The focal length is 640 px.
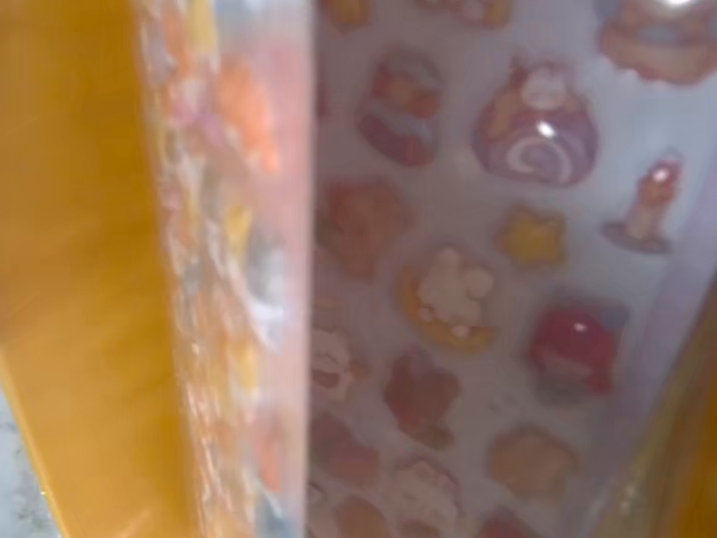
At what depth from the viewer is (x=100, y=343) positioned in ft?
0.52

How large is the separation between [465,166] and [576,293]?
0.90 inches

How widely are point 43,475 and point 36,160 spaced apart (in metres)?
0.08

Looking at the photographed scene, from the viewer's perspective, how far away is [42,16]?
123 mm

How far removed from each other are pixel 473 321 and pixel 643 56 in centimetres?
4.0

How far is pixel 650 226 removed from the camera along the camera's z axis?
3.54 inches

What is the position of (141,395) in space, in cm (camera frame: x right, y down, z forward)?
(-6.3, 3.4, 17.2)

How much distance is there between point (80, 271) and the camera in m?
0.15

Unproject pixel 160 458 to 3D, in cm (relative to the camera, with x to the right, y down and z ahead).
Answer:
(-6.1, 5.4, 18.4)

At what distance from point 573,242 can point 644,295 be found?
0.01m

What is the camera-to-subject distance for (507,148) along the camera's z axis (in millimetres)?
95

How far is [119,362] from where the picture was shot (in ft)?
0.54

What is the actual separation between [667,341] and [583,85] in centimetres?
3.3

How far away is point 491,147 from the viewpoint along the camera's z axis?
9.6 centimetres

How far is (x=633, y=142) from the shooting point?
8.9 centimetres

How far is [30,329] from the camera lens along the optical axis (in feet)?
0.47

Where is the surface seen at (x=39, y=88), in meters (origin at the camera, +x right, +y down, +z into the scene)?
(-0.067, -0.035, 0.127)
